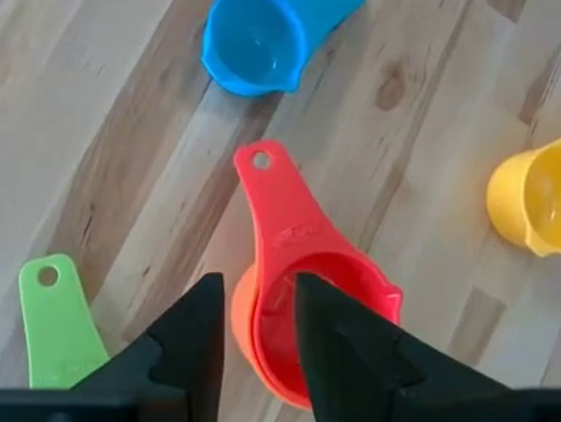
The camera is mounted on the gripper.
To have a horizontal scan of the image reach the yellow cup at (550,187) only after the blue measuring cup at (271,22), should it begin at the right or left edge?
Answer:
left
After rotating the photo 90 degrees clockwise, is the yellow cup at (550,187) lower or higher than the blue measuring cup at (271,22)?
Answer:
lower
